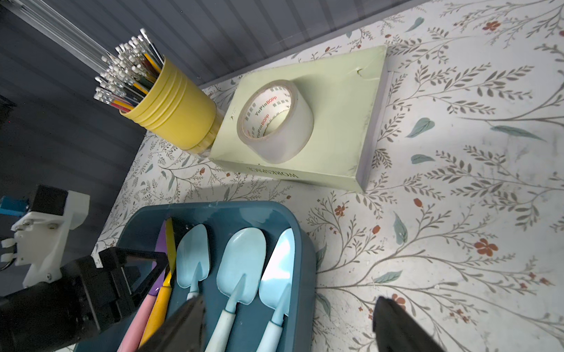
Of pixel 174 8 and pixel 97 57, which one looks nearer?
pixel 174 8

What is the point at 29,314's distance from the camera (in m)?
0.183

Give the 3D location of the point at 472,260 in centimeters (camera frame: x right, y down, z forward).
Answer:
(16.7, 6.9, 19.5)

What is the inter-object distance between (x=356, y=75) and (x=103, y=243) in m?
0.652

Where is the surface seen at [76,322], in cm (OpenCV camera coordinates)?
(-17.7, 11.8, 20.8)

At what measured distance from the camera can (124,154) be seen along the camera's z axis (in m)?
0.694

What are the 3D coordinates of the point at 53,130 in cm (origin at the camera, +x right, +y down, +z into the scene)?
(-53.6, -10.0, 57.4)

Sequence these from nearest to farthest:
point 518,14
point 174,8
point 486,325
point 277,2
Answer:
point 486,325
point 518,14
point 277,2
point 174,8

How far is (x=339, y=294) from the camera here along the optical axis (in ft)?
0.802

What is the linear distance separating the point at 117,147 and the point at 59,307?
585 millimetres

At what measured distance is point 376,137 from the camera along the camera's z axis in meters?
0.295

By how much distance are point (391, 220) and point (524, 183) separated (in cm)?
11.5

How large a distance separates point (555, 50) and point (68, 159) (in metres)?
0.879

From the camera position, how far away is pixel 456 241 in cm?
20.7

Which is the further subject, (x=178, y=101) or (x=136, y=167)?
(x=136, y=167)

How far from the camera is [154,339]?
0.228 feet

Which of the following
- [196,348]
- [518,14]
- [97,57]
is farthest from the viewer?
[97,57]

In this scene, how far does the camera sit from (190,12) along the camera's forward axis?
510 mm

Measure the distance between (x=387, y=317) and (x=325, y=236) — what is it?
0.645 feet

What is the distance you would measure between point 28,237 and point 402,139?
0.389m

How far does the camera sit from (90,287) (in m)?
0.210

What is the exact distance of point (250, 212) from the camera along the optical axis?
0.944 feet

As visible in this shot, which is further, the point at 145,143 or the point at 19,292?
the point at 145,143
